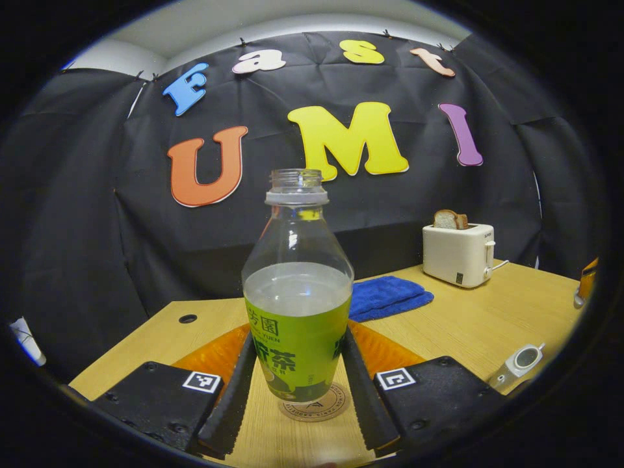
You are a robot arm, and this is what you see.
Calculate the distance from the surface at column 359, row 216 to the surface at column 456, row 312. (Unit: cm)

Best guess: 38.5 centimetres.

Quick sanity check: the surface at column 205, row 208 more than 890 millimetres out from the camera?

No.

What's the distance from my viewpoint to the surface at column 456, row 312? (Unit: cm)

29.9 centimetres.

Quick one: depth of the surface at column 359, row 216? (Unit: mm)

Maybe 577 millimetres.

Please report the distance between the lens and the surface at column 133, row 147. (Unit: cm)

Approximately 52.3 centimetres.

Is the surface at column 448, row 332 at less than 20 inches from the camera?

Yes.

